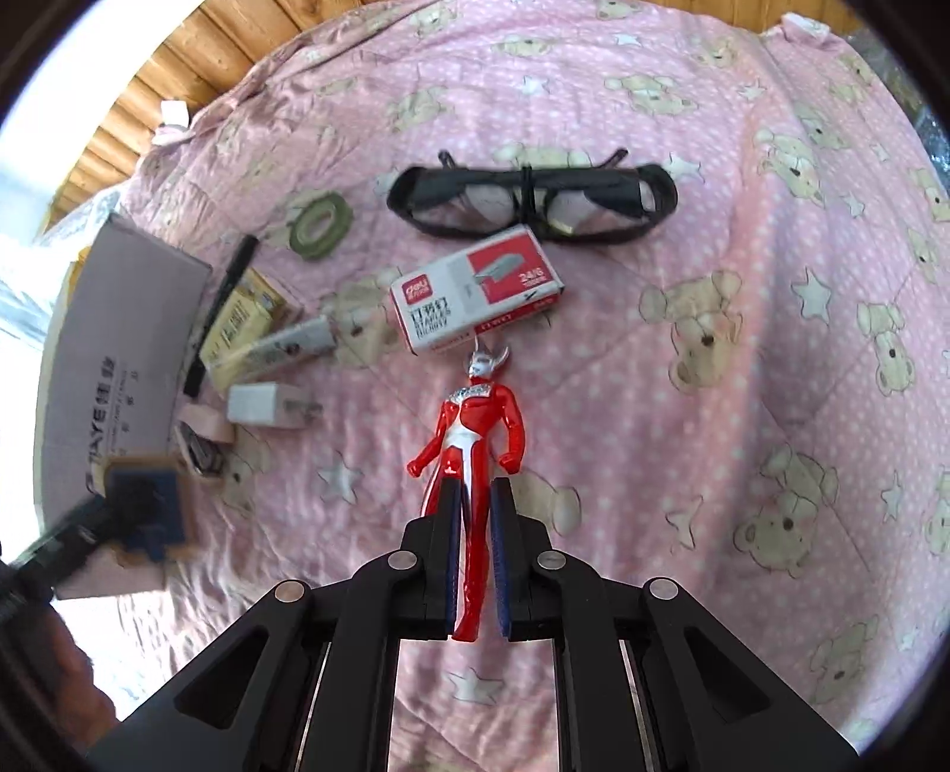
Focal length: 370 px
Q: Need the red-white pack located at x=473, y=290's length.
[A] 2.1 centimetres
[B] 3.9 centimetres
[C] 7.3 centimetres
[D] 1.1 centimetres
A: C
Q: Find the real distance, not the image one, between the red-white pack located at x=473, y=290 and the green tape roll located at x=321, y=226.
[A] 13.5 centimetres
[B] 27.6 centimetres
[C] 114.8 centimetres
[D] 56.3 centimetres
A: A
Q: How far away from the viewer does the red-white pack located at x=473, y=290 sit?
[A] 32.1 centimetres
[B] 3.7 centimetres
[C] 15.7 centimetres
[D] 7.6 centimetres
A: C
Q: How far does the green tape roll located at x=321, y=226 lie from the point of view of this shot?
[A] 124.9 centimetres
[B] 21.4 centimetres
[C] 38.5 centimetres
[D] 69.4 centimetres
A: B
